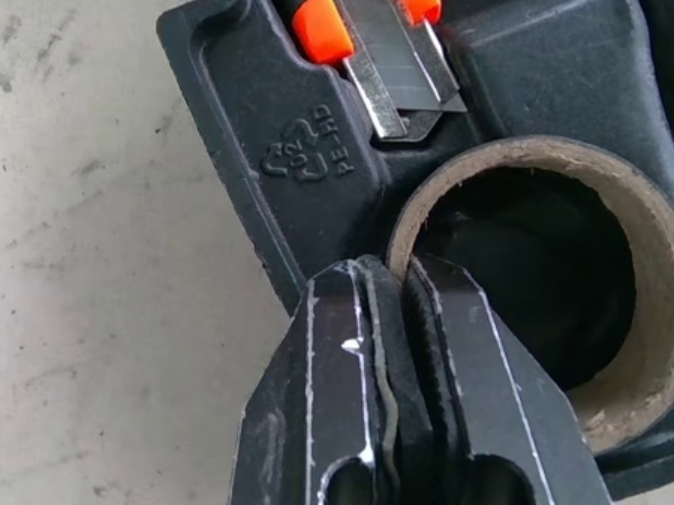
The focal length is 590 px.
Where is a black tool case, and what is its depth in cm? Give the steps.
Location: (544, 35)
Opposite edges: (243, 224), (651, 66)
Apparent size = √((651 - 243)² + (224 - 66)²) = 438 px
Actual size ≈ 8.0 cm
Distance = focal length · actual size / apparent size = 590 · 8.0 / 438 = 10.8 cm
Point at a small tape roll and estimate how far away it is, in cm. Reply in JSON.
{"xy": [637, 387], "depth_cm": 9.4}
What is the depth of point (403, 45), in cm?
11.2
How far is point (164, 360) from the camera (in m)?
0.129
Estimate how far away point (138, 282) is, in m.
0.130
